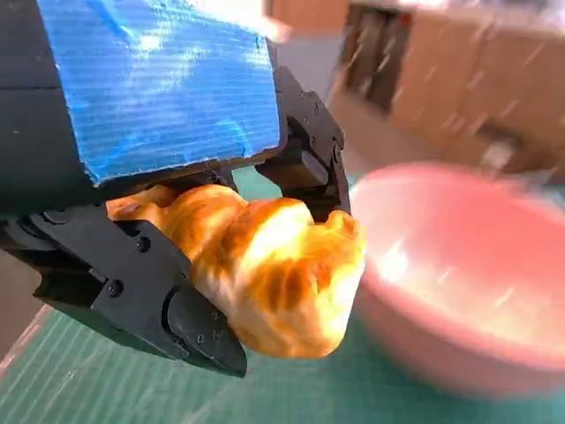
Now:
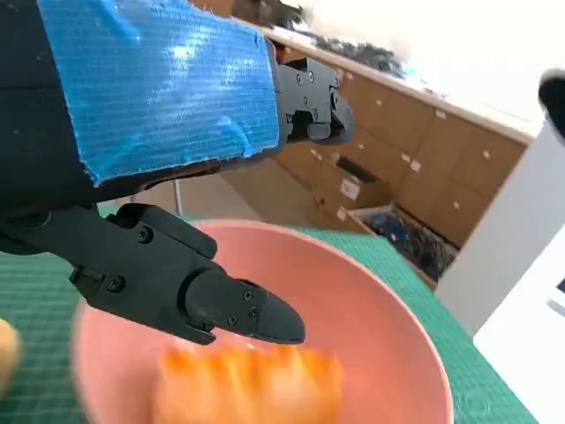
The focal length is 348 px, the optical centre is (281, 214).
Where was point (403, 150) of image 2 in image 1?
out of view
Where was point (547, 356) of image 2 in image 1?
out of view
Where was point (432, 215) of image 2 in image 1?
out of view
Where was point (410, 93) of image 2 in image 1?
out of view
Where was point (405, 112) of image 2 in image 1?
out of view
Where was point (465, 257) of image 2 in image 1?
out of view
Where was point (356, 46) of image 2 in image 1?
out of view
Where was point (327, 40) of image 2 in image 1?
out of view
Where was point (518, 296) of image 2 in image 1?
out of view
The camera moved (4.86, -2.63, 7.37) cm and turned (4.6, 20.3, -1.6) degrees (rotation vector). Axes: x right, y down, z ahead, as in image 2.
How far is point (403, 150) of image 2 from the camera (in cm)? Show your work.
In image 1: out of view, so can't triangulate
Depth by eye ≈ 177.8 cm
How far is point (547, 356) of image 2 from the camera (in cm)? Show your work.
In image 1: out of view, so can't triangulate
Depth by eye ≈ 83.0 cm
